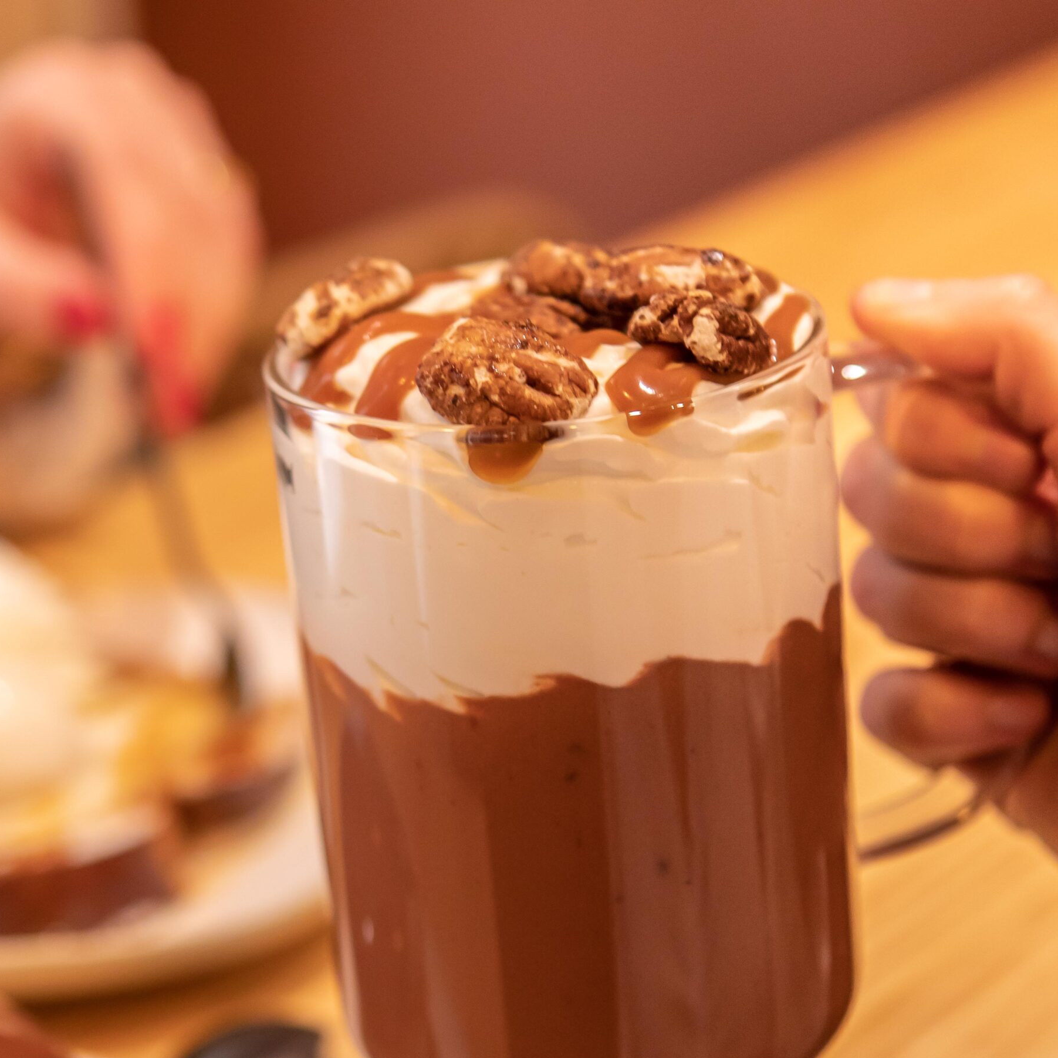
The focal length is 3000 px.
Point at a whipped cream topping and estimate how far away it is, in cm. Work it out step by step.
Location: (561, 529)
Endpoints: (295, 564), (832, 500)
Size in the image = √((832 − 295)² + (564 − 500)²) = 541 px
Actual size ≈ 7.1 cm
Depth = focal length × actual size ÷ size in the image = 3000 × 7.1 ÷ 541 = 39.4 cm
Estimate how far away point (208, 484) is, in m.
0.815
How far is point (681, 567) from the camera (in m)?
0.389
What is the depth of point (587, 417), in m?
0.380
